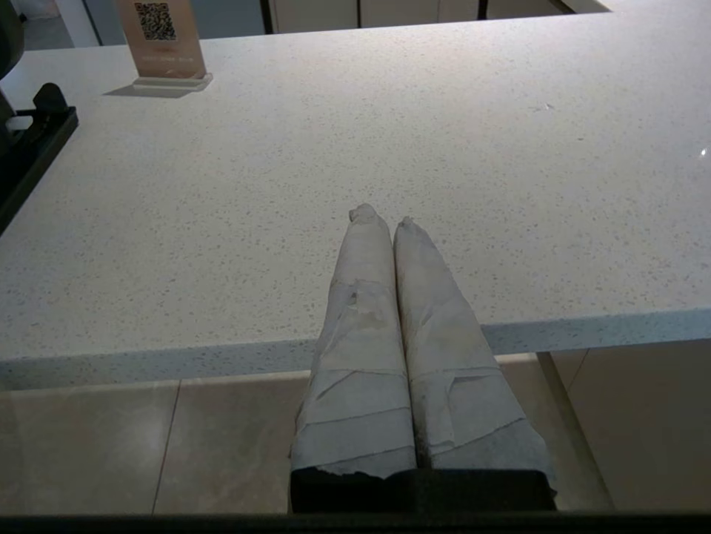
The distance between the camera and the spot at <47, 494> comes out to one hundred fifteen centimetres.
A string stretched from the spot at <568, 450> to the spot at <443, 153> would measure one hundred centimetres.
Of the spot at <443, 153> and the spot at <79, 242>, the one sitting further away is the spot at <443, 153>.
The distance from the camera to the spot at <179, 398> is one hundred thirty-three centimetres.
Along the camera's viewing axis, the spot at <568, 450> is one hundred seventeen centimetres out.
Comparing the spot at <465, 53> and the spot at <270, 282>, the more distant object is the spot at <465, 53>.
